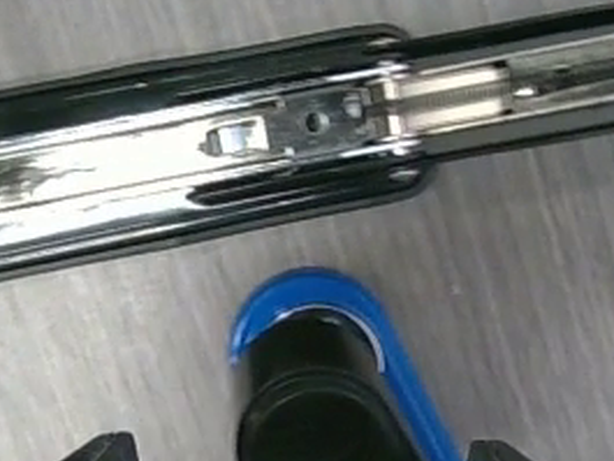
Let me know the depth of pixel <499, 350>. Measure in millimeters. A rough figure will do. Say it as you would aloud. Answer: Two hundred six millimetres.
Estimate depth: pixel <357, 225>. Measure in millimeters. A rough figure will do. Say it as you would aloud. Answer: Two hundred five millimetres.
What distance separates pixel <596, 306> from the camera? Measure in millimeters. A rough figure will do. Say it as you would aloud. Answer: Two hundred five millimetres.
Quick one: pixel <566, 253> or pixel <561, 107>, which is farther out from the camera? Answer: Pixel <566, 253>.
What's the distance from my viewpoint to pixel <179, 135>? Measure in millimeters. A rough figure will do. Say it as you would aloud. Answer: One hundred seventy-five millimetres.
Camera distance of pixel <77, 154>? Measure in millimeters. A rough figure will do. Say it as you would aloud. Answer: One hundred seventy-six millimetres.
